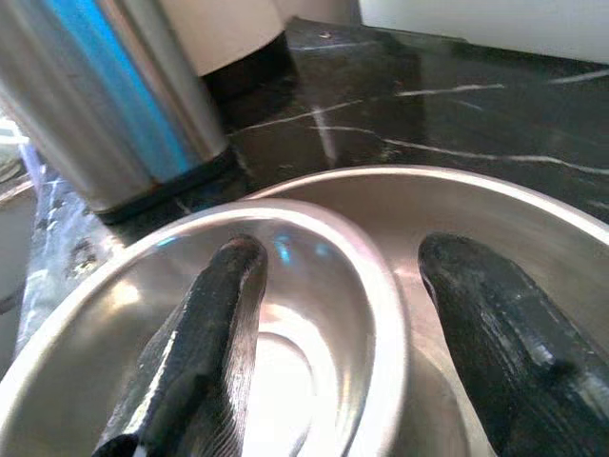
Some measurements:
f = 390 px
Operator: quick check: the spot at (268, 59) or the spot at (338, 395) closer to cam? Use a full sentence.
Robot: The nearer to the camera, of the spot at (268, 59) and the spot at (338, 395), is the spot at (338, 395).
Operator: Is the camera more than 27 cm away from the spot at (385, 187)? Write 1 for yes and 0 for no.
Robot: 0
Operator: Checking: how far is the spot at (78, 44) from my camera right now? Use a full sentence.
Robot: From where the picture was taken, the spot at (78, 44) is about 20.0 cm away.
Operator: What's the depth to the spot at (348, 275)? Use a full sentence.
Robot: The spot at (348, 275) is at a depth of 11.2 cm.
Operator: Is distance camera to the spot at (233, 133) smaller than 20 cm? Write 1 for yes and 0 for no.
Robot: 0
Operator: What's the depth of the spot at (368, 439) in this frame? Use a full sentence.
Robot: From where the picture was taken, the spot at (368, 439) is about 7.3 cm away.
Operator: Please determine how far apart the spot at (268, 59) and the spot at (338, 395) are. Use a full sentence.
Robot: The spot at (268, 59) and the spot at (338, 395) are 33.1 cm apart.
